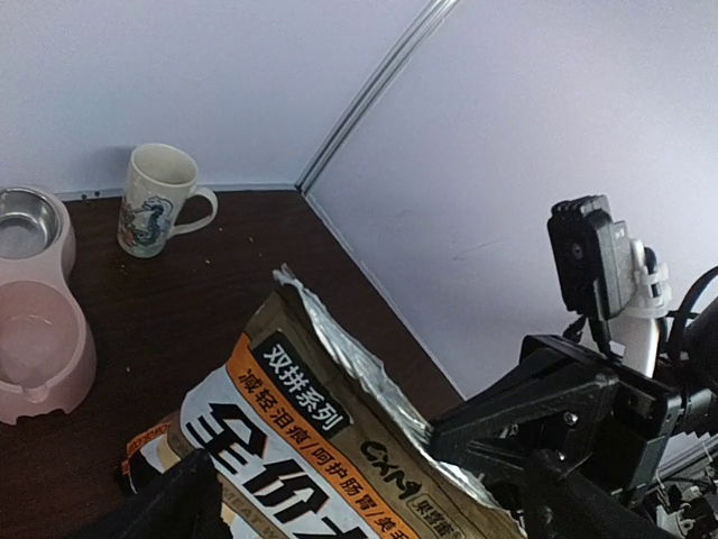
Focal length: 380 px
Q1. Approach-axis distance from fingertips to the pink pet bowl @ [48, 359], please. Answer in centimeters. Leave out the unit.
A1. 16.9

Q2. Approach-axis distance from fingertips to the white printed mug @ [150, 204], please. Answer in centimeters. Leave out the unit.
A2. 33.8

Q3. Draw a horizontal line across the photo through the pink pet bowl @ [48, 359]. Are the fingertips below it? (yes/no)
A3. yes

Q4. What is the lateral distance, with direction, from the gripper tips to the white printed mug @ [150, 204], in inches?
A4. left 10.6

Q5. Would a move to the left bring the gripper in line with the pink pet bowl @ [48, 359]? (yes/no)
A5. yes

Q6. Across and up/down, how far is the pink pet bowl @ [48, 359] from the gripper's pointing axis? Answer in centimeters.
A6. left 34.2 / down 11.1

